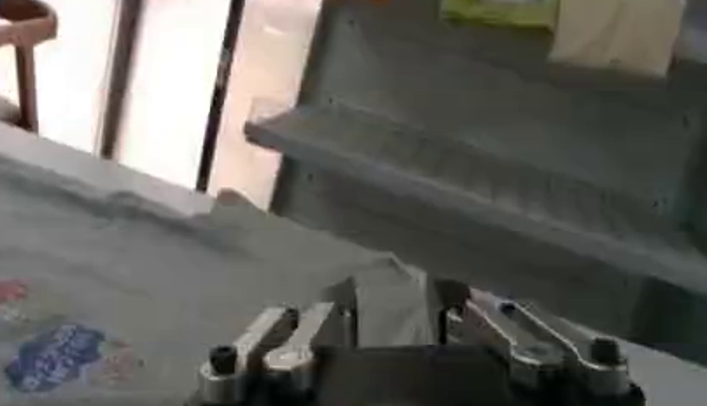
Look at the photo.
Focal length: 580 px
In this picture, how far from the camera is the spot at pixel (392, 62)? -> It's roughly 1.366 m from the lens.
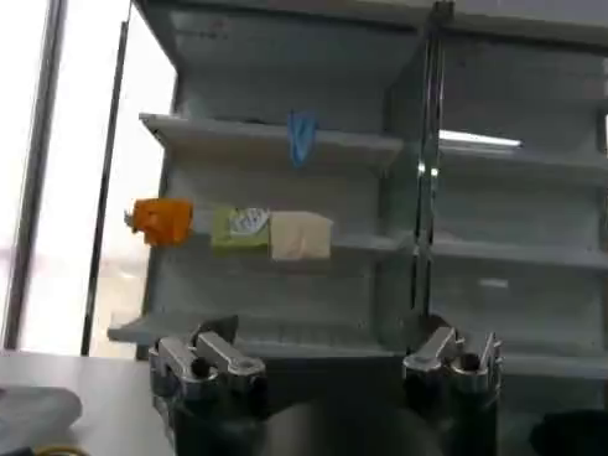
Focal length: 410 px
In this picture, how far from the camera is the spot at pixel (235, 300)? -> It's roughly 1.663 m from the lens.
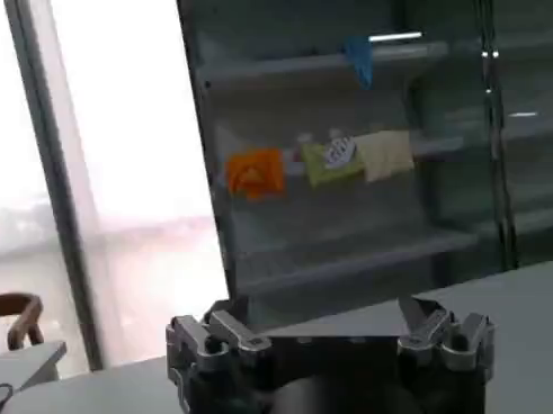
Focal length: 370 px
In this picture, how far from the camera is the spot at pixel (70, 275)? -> It's roughly 1.726 m from the lens.
